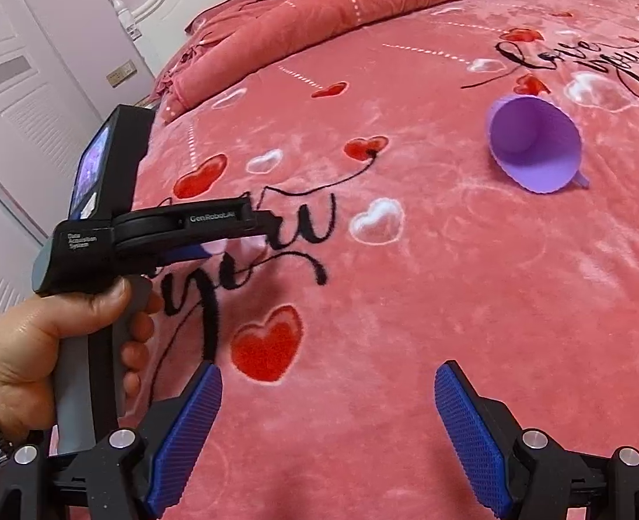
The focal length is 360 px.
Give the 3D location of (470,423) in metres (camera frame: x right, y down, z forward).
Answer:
(0.041, 0.044, 0.085)

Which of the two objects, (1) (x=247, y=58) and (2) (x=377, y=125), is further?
(1) (x=247, y=58)

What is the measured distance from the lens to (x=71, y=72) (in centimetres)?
147.3

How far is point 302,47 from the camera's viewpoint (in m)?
0.780

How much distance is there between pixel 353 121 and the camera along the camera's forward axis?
1.331 ft

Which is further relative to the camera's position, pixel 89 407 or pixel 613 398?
pixel 89 407

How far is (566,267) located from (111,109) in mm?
2244

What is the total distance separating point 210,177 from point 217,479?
363mm

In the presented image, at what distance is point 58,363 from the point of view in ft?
0.508

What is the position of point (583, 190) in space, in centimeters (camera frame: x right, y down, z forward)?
(19.9, -5.5, 21.6)

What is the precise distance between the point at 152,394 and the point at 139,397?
0.014m

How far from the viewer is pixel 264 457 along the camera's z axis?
178mm

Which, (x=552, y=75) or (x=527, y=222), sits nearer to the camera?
(x=527, y=222)

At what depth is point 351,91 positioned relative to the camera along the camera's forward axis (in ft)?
1.579

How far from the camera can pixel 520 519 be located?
4.8 cm

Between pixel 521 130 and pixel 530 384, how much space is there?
190mm

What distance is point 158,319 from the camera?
11.50 inches
